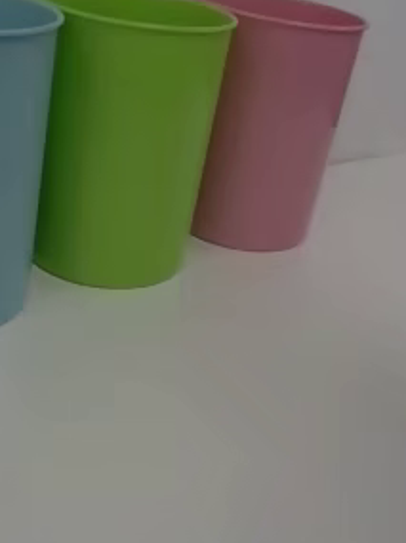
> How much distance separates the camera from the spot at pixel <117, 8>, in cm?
65.6
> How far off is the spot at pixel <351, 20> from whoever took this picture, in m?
0.737
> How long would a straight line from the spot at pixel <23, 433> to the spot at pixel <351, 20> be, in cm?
51.4
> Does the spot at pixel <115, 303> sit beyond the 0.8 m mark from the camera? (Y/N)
N
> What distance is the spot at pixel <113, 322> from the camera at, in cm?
58.4
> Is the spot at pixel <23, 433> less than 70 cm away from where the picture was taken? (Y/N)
Y
